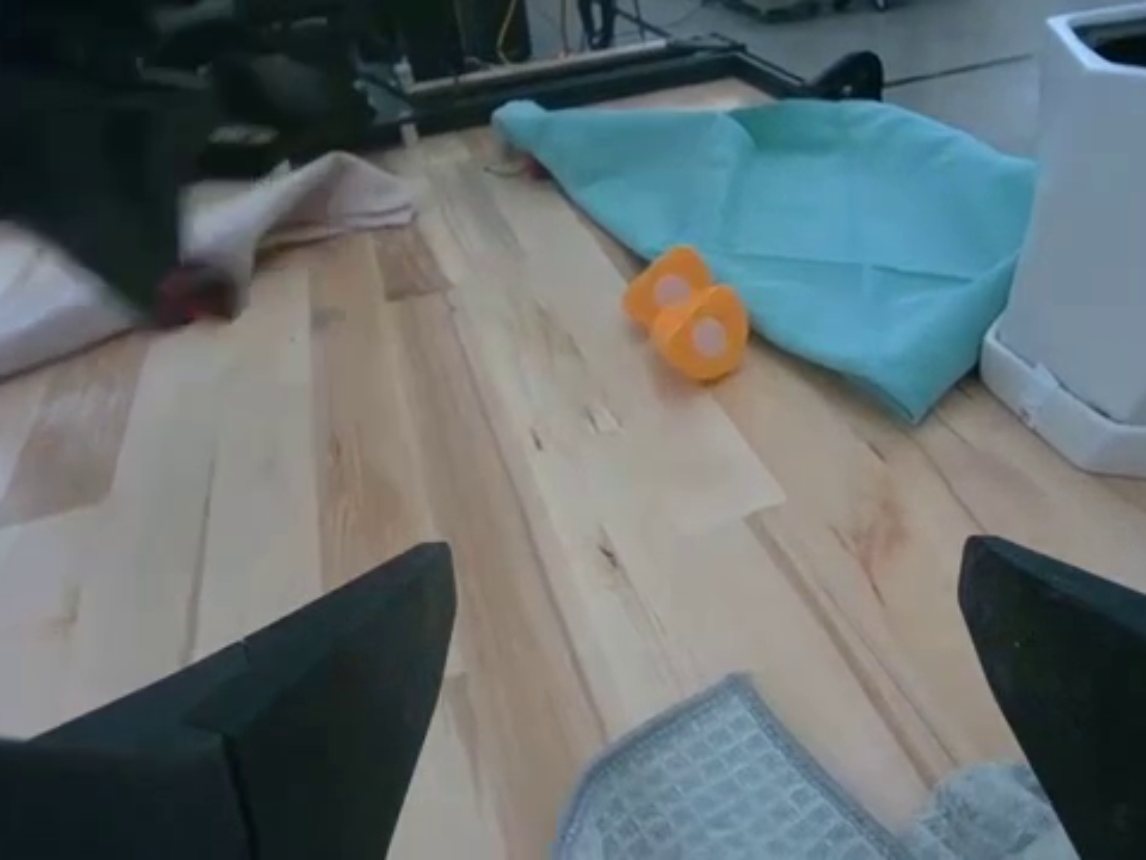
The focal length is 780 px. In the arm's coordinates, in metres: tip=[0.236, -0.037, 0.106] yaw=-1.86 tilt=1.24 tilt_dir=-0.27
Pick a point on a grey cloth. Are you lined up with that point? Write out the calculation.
Grey cloth: pixel (710, 789)
Where the gripper would land if lowered straight down: below the image
Gap right in the image ≈ 0.005 m
Gap up in the image ≈ 0.023 m
Image right, in the arm's axes = (cos(yaw), sin(yaw)) = (cos(-1.86), sin(-1.86)) = (-0.285, -0.958)
Image up, in the arm's axes = (-sin(yaw), cos(yaw)) = (0.958, -0.285)
Move = gap right · image right + gap up · image up = 0.005 · (-0.285, -0.958) + 0.023 · (0.958, -0.285) = (0.021, -0.011) m
New position = tip + move = (0.236, -0.037) + (0.021, -0.011) = (0.257, -0.048) m
Length of the move = √(0.021² + (-0.011)²) = 0.024 m
Lined up (within 0.02 m)? 0.024 ≥ 0.02, so no
